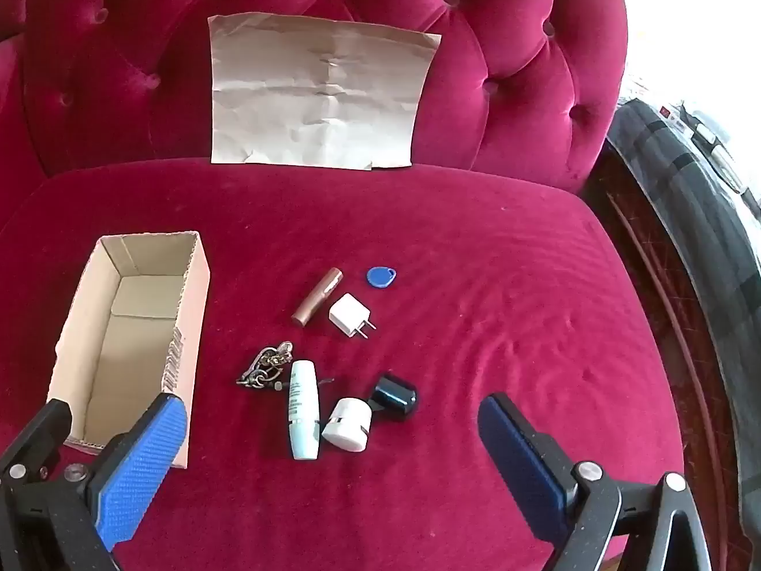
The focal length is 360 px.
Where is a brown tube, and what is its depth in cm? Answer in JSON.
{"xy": [317, 296], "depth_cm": 36.1}
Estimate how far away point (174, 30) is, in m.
0.377
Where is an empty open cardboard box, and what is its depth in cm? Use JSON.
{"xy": [133, 331], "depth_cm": 32.8}
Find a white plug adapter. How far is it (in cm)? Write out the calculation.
Pixel: (350, 317)
Endpoints: (334, 302), (363, 328)
Size in the image = √((363 − 334)² + (328 − 302)²) = 39 px
True size ≈ 3.8 cm
Distance = focal length × true size ÷ size in the image = 360 × 3.8 ÷ 39 = 35.1 cm
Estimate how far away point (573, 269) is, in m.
0.434
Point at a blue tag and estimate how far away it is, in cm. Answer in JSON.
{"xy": [381, 276], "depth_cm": 39.3}
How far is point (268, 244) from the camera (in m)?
0.413
